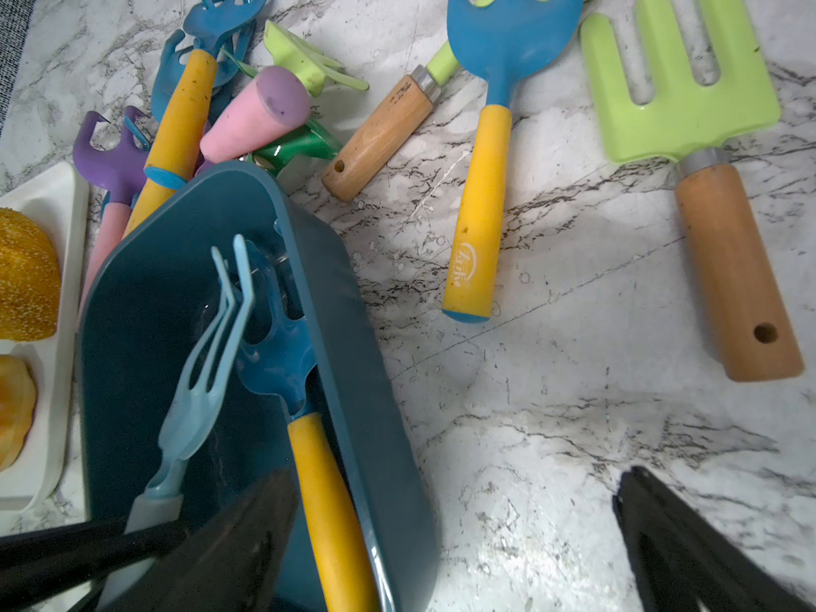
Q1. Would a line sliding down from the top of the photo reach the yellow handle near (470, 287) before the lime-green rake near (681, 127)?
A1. no

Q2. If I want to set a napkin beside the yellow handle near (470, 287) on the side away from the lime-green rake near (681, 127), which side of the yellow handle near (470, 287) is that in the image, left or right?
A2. left

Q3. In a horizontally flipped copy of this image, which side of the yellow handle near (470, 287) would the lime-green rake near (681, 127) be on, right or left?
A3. left

